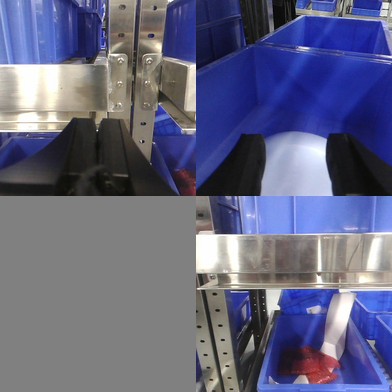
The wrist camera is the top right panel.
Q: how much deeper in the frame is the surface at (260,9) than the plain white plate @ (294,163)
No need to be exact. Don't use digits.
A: three hundred seventy-three millimetres
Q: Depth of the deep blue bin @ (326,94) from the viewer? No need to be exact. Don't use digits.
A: four hundred ninety-two millimetres
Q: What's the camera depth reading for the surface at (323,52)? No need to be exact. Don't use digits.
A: four hundred fifty-eight millimetres
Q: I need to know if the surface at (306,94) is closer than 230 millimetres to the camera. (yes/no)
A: no
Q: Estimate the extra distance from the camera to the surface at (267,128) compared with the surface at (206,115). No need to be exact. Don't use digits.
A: one hundred fifteen millimetres
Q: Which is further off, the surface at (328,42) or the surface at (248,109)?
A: the surface at (328,42)
